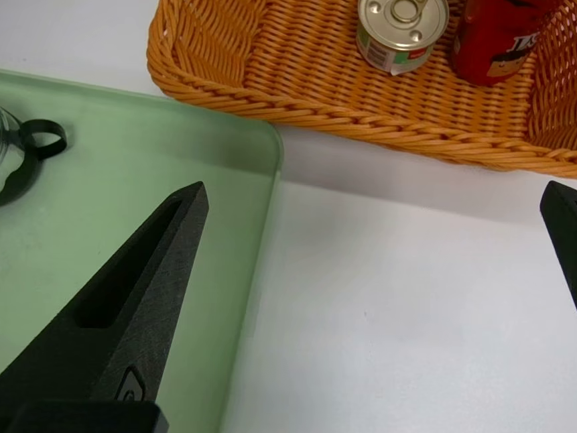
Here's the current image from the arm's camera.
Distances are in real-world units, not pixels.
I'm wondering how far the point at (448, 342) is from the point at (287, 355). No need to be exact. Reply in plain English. The distance is about 0.11 metres.
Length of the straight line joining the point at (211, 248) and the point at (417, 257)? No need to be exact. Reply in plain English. Approximately 0.15 metres.
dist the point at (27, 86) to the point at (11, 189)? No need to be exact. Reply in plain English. I get 0.10 metres.
